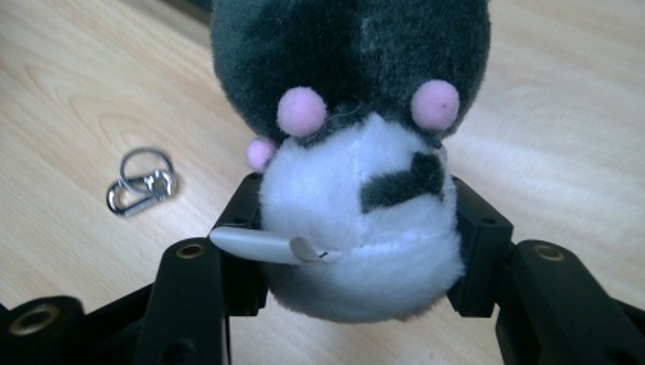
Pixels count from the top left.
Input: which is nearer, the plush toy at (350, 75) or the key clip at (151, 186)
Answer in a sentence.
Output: The nearer one is the plush toy.
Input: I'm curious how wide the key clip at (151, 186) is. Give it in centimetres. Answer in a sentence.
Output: It measures about 4.7 centimeters.
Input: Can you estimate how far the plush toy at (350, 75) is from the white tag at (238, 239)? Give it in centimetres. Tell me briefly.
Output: Around 4.0 centimeters, point to point.
